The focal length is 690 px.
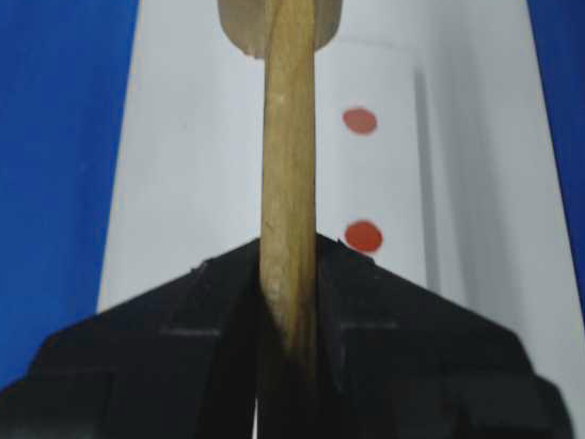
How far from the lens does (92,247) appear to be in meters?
0.299

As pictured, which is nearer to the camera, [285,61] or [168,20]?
[285,61]

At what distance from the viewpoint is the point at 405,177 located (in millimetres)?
318

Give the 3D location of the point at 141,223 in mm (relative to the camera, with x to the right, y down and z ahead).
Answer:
(-66, 2, 304)

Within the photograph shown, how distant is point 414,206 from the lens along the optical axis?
0.313m

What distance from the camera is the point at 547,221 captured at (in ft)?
1.123

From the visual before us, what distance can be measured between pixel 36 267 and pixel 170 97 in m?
0.101

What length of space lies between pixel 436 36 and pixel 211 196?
15.9 cm

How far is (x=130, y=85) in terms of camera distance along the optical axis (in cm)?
33.2

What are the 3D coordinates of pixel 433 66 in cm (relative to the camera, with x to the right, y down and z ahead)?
(7.5, -8.1, 37.0)

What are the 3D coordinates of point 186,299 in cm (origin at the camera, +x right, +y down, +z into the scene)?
(-1.5, 1.1, 9.6)

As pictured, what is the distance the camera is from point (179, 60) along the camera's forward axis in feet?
1.124

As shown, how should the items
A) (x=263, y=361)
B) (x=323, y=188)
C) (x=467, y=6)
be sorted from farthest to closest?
(x=467, y=6) → (x=323, y=188) → (x=263, y=361)

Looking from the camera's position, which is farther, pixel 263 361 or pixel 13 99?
pixel 13 99

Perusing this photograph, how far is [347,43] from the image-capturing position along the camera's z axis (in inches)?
13.60

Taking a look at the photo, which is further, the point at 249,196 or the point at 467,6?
the point at 467,6

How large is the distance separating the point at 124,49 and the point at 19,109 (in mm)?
59

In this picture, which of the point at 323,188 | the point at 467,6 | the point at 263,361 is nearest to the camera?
the point at 263,361

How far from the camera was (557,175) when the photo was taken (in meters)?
0.362

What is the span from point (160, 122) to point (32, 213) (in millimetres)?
71

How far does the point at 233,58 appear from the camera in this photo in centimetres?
34.9

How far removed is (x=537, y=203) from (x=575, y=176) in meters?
0.031

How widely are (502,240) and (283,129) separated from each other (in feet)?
0.752
